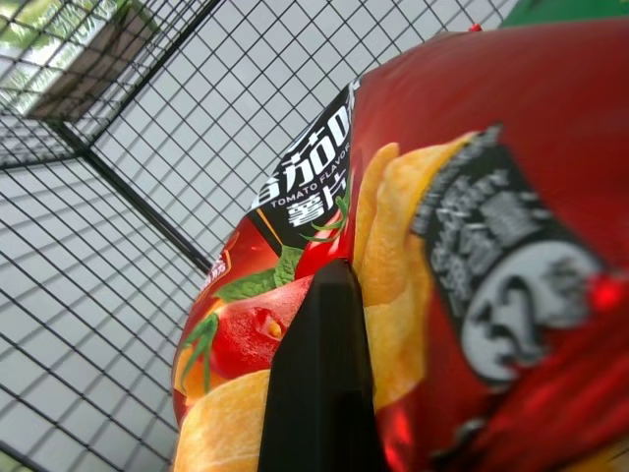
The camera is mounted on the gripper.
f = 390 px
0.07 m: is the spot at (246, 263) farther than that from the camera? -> yes
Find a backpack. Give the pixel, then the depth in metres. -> not found
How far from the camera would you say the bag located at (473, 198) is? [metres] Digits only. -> 0.053
